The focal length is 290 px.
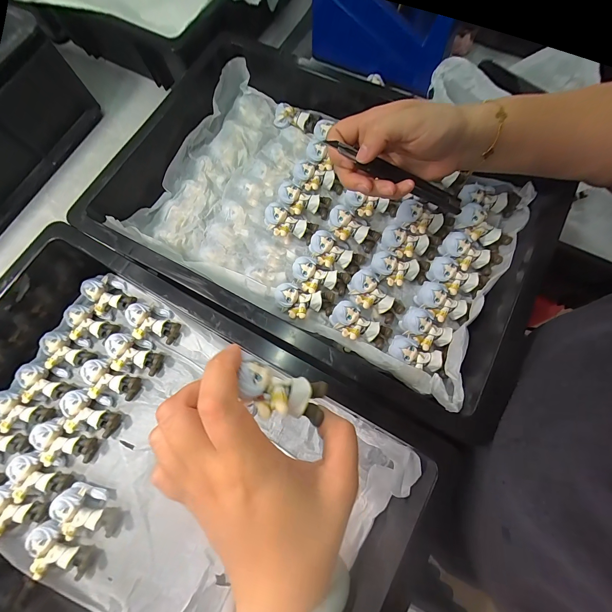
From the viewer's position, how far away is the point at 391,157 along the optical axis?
0.253m

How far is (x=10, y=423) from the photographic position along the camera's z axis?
0.306 meters

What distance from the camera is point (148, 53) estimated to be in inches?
15.43

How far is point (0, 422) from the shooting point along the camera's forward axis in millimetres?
307

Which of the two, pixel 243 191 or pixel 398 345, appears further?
pixel 243 191

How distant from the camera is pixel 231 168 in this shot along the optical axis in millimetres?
385

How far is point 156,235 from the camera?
1.155 feet

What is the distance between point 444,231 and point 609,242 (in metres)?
0.461

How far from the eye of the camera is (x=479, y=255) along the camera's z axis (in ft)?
1.029

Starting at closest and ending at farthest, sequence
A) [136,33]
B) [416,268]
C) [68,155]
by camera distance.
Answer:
[416,268] → [136,33] → [68,155]

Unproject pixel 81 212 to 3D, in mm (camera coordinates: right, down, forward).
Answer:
(-229, -96, 297)

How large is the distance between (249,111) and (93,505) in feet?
1.632

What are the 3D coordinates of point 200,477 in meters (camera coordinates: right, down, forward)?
(-0.049, 0.080, 0.136)

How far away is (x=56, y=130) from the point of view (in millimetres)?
403

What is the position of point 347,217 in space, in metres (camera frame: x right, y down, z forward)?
(0.046, -0.099, 0.326)

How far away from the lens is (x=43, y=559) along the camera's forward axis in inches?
10.78

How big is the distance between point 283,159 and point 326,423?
1.119 ft

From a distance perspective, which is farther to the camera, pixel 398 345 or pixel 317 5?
pixel 317 5

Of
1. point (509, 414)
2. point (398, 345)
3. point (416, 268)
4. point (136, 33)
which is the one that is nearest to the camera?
point (509, 414)

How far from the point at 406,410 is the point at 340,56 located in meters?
0.441

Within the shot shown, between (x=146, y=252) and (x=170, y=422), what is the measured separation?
0.681 feet

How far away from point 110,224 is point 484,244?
1.360 feet

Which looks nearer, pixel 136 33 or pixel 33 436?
pixel 33 436
